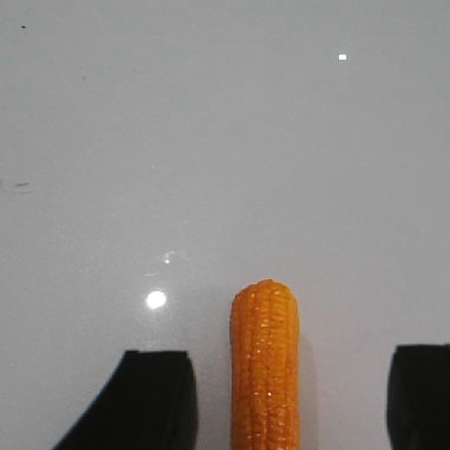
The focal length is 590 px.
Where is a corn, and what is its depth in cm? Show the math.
Position in the image: (264, 310)
Endpoints: (232, 398), (297, 398)
Size in the image = 297 - 232 = 65 px
Physical size ~ 3.7 cm
Distance = focal length * physical size / size in the image = 590 * 3.7 / 65 = 33.6 cm
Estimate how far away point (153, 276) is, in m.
0.426
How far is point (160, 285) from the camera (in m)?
0.421
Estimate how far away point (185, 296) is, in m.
0.416
